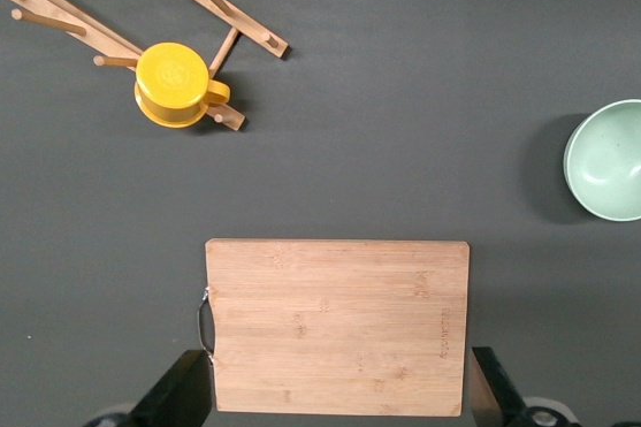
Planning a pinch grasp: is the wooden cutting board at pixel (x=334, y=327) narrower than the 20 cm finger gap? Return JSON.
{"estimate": false}
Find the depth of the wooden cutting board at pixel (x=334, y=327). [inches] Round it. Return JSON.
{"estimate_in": 23}
